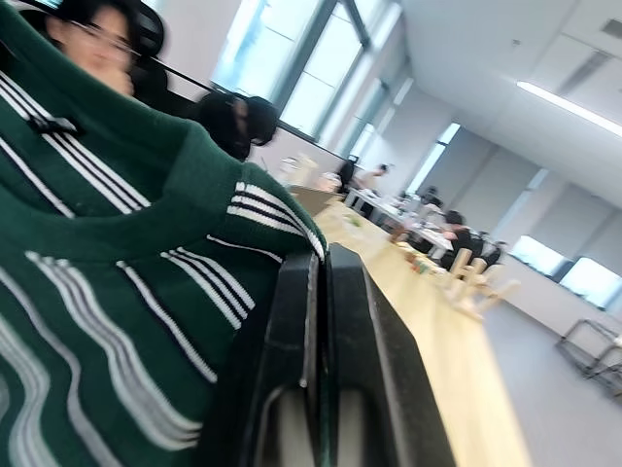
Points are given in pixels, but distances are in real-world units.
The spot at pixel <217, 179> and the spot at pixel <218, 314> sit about 5cm from each other.
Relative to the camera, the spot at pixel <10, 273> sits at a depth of 12cm.
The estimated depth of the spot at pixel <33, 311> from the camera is 12cm.
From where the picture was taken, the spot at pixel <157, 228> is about 10cm away.
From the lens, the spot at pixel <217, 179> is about 10cm away.
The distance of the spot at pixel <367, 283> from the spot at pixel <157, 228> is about 8cm.
